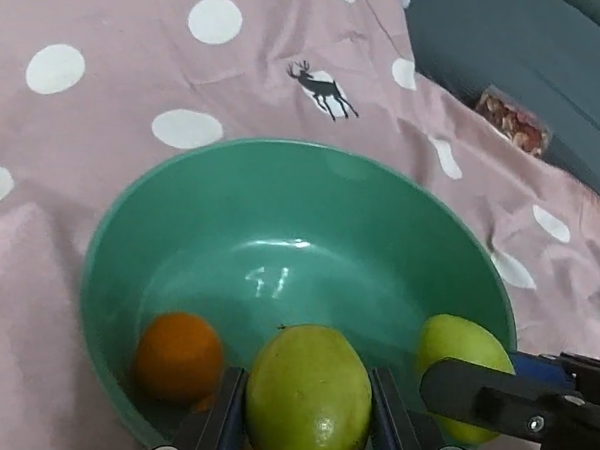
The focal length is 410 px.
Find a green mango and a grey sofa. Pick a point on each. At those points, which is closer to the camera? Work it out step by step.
Green mango: pixel (306, 408), depth ≈ 9.3 cm
Grey sofa: pixel (580, 37), depth ≈ 53.3 cm
Depths: 9.3 < 53.3
Closer to the camera: green mango
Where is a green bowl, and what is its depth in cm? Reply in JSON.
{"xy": [206, 211], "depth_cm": 23.9}
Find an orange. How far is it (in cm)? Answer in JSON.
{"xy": [176, 356], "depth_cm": 17.9}
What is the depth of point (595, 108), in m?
0.515
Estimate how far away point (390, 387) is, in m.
0.107
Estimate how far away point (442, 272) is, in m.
0.243
